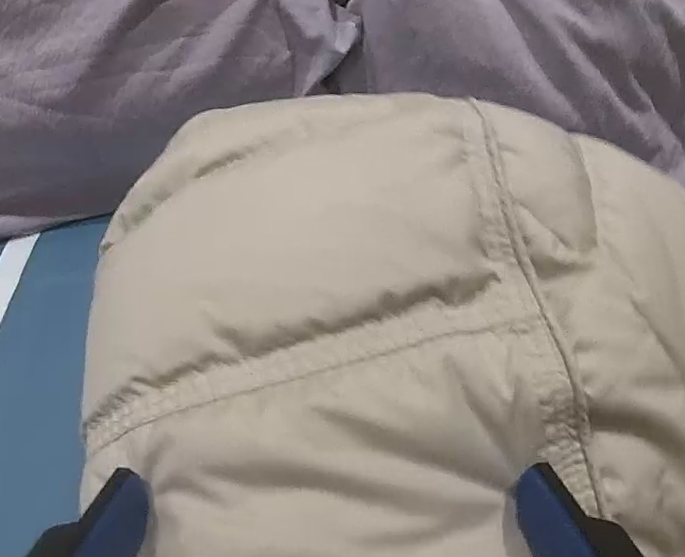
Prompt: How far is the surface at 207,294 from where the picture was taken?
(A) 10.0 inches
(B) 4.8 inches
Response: (B) 4.8 inches

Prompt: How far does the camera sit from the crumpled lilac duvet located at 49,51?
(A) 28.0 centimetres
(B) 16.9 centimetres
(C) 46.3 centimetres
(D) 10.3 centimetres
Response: (A) 28.0 centimetres

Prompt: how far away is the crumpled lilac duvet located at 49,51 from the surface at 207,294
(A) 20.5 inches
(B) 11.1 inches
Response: (B) 11.1 inches

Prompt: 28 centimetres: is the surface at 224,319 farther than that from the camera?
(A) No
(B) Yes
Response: (A) No

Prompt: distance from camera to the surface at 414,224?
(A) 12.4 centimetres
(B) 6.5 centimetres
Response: (A) 12.4 centimetres

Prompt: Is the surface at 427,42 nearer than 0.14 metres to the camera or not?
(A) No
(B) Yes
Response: (A) No

